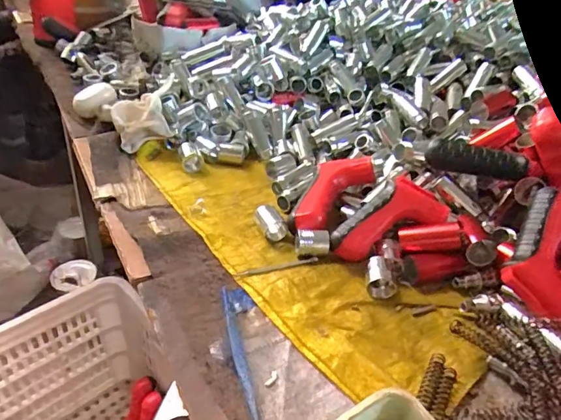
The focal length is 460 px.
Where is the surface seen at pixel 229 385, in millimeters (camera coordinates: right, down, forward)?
(-41, 139, 369)

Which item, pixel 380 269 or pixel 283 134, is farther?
pixel 283 134

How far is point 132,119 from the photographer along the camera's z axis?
0.64 m

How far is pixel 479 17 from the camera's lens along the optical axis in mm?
831

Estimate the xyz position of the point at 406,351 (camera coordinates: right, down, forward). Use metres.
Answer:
(0.112, 0.127, 0.414)

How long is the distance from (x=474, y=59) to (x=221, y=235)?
1.724 feet

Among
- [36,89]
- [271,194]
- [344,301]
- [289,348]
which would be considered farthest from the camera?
[36,89]

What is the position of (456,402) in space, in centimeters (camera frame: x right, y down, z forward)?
(14.3, 15.6, 37.6)

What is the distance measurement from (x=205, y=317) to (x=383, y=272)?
0.593ft

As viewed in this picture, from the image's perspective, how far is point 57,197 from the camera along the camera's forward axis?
4.372ft

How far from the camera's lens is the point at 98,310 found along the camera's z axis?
2.795ft

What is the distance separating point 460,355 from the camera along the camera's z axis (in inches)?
16.22

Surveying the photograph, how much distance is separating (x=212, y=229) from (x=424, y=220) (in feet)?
0.76

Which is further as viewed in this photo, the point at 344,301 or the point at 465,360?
the point at 344,301

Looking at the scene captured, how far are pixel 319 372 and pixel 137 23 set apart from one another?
66.7 centimetres

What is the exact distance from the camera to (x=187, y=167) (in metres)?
0.62

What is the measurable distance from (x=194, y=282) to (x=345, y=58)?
0.48 m

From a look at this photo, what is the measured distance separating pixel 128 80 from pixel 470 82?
0.55 m

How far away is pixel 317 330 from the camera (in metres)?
0.42

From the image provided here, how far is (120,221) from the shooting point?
1.738 ft

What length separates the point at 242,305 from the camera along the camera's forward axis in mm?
433

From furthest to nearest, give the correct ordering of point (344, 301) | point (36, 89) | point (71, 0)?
point (36, 89), point (71, 0), point (344, 301)

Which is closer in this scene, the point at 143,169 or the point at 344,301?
the point at 344,301
